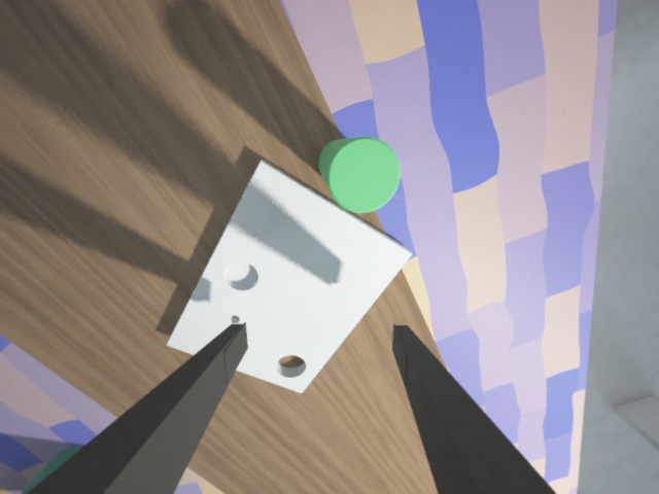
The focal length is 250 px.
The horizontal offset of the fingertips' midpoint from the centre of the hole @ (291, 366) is 5.5 centimeters.
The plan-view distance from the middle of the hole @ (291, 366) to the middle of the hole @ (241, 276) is 8.1 centimeters.
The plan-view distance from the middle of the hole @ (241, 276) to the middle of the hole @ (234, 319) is 3.3 centimeters.
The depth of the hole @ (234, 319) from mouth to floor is 0.5 centimeters.
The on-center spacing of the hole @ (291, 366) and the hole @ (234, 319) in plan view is 5.6 centimeters.
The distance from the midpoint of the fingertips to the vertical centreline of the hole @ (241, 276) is 5.3 centimeters.
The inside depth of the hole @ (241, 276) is 0.6 centimeters.
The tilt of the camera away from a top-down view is 23 degrees.
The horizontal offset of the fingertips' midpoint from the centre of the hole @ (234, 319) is 5.5 centimeters.
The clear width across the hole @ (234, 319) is 0.6 centimeters.
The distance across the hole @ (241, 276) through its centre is 2.0 centimeters.
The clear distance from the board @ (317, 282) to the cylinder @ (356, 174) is 0.9 centimeters.
